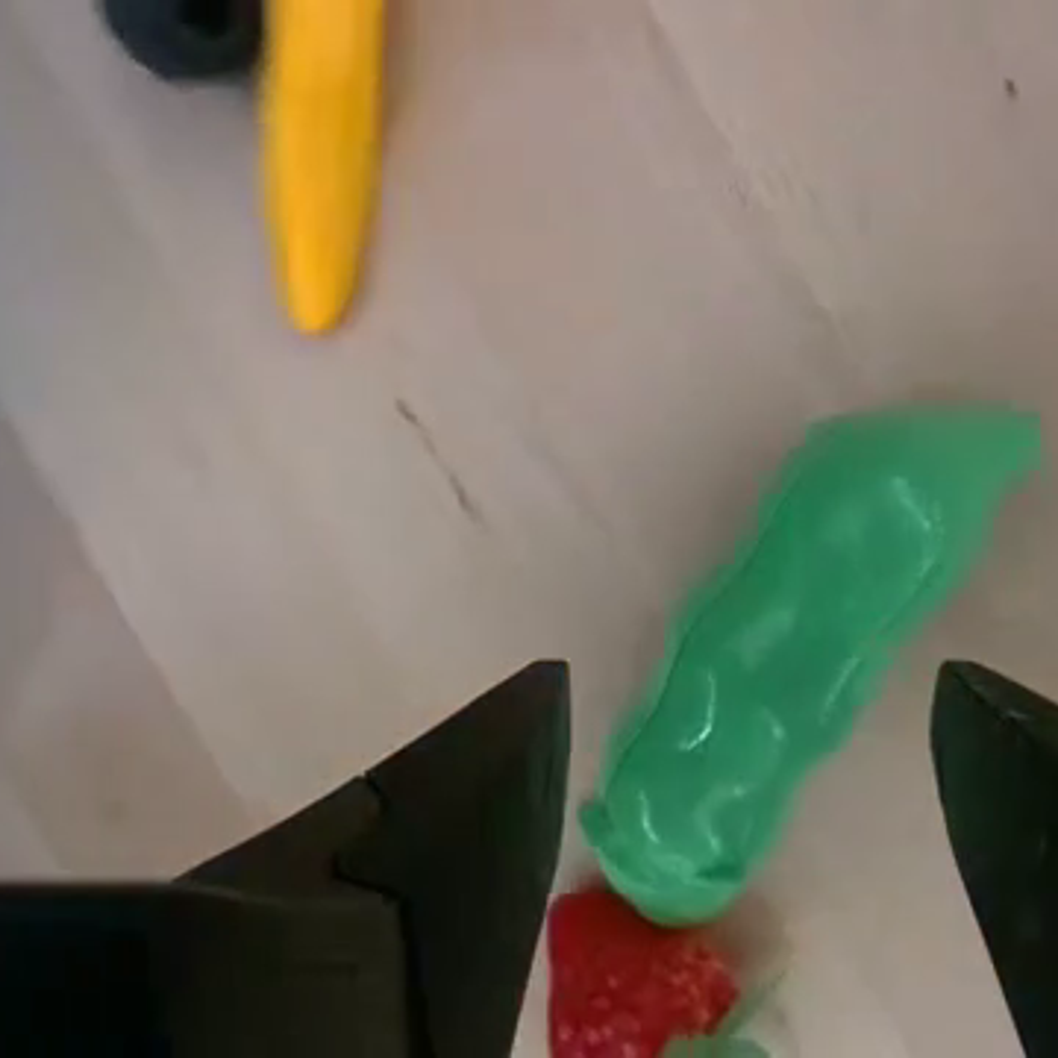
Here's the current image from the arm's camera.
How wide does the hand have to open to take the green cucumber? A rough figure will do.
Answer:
26 millimetres
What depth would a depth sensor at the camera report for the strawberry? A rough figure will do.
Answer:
139 millimetres
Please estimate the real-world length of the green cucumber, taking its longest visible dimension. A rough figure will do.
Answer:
80 millimetres
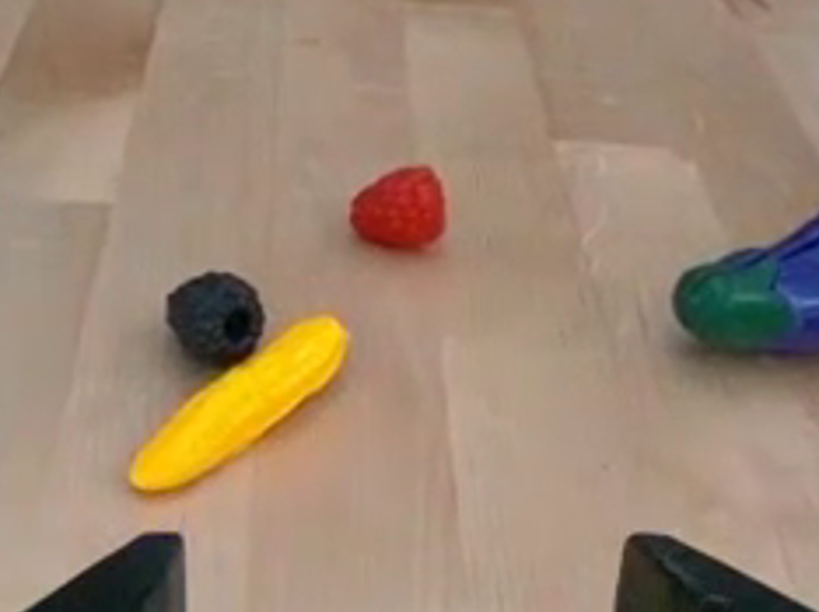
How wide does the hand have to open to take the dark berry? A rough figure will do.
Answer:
23 millimetres
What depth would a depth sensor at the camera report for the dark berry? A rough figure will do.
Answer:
272 millimetres
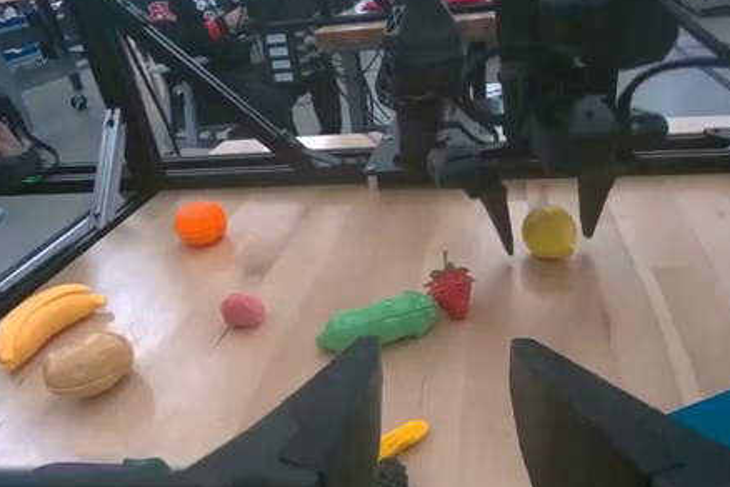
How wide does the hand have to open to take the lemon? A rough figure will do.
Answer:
46 millimetres
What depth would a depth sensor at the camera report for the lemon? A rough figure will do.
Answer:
457 millimetres
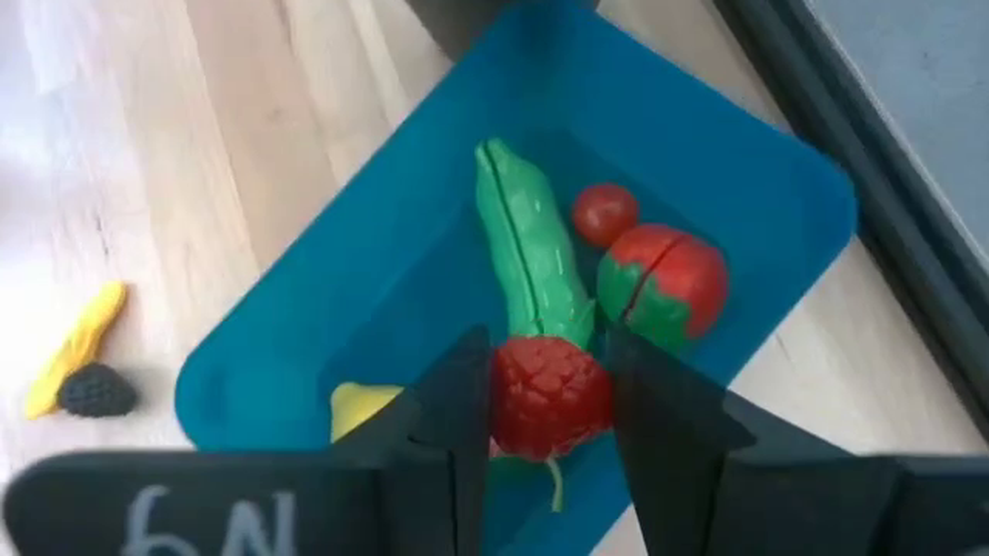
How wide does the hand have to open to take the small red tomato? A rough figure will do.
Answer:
26 millimetres
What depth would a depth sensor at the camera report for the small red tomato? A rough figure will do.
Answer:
197 millimetres
